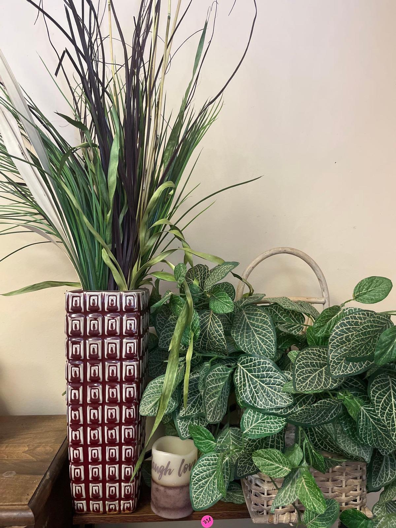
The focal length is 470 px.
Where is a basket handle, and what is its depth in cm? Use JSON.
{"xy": [303, 257], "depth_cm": 86.7}
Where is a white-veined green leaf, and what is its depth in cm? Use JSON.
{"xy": [349, 344], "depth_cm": 57.9}
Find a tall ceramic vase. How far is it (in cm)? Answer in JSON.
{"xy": [105, 396], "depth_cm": 69.1}
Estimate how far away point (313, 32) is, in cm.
95.3
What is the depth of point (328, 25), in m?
0.95
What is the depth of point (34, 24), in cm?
89.9
